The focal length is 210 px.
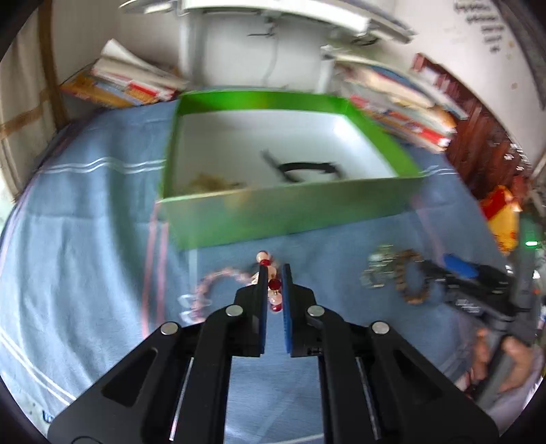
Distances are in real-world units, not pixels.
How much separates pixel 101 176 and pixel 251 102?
0.249 metres

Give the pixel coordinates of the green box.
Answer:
(290,212)

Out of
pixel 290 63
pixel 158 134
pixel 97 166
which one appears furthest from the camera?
pixel 290 63

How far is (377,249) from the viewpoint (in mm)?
226

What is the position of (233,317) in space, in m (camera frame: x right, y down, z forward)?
(-0.015, 0.038, 0.073)

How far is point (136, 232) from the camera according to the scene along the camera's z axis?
0.193 meters

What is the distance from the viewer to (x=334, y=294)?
18.7 cm

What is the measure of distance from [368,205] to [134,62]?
18.96 inches

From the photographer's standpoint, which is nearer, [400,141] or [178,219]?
[178,219]

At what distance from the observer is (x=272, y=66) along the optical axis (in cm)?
47.0

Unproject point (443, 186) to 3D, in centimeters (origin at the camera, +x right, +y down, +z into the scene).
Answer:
(36.9, -6.7, 34.0)

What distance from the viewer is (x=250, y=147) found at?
30.0cm

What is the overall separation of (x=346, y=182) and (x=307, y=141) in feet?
0.626

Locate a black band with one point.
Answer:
[307,166]

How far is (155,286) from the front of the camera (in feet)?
0.541

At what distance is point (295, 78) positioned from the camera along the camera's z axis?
0.509m

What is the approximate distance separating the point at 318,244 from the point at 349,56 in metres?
0.308

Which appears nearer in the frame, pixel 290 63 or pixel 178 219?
pixel 178 219

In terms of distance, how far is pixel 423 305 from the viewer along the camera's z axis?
0.605 feet
